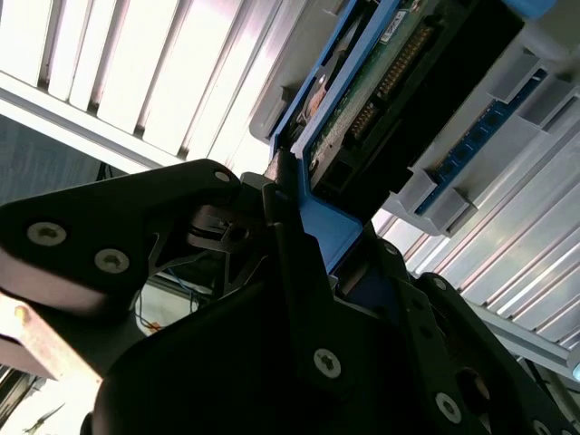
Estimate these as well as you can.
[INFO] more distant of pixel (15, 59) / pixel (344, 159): Pixel (15, 59).
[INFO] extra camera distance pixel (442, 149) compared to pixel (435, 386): 0.225 metres.
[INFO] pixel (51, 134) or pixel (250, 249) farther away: Pixel (51, 134).
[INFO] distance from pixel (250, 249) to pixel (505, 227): 0.321 metres.
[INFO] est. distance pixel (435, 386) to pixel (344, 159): 0.069 metres.
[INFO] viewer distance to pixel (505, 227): 0.344 metres.
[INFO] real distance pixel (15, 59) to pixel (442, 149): 0.345 metres.
